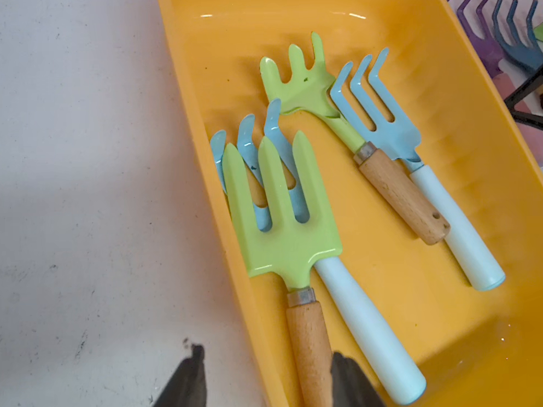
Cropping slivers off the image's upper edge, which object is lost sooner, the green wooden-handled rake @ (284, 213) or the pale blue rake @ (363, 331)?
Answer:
the green wooden-handled rake
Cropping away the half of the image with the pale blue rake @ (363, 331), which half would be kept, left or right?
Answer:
left
